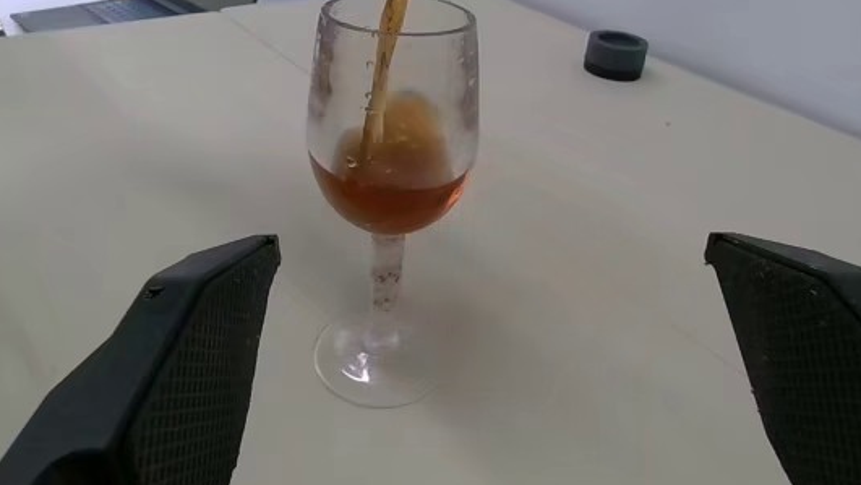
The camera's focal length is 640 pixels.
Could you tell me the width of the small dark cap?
My estimate is 6.1 cm.
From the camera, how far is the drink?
It's roughly 23.9 cm from the lens.
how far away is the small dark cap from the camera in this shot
Roughly 65.8 cm.
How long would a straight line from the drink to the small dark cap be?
Just about 49.0 cm.
